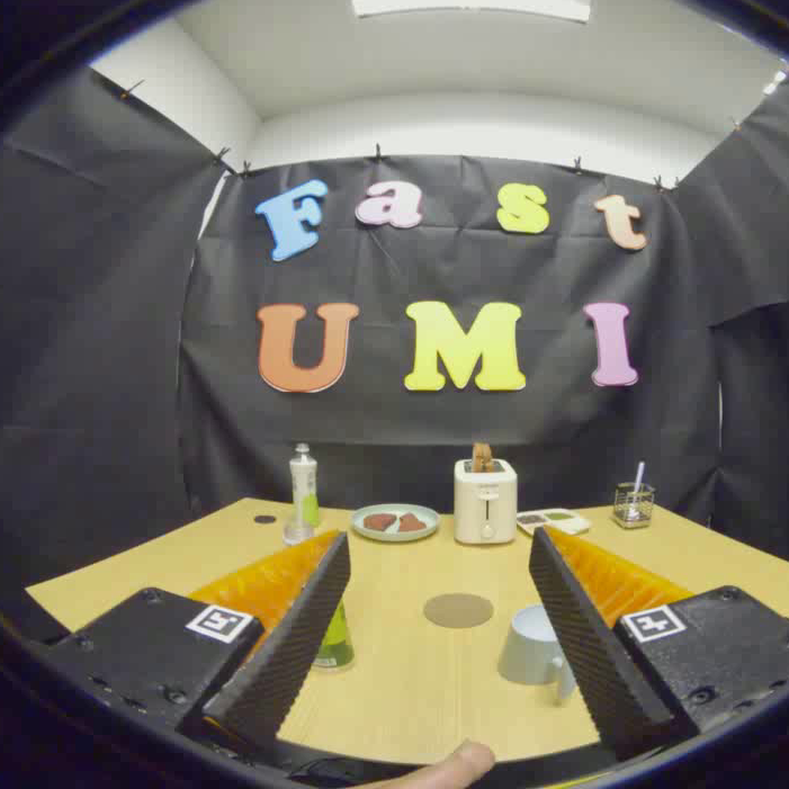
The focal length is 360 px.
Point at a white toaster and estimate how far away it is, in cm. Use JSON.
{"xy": [485, 500], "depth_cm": 69.0}
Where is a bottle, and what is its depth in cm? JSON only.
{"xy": [333, 645], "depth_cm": 24.4}
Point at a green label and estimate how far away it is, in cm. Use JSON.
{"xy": [312, 509], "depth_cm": 76.1}
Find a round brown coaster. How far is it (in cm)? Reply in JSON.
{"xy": [459, 610], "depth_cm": 41.2}
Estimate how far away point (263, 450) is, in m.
0.98
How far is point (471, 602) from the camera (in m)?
0.43
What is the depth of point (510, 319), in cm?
109.4
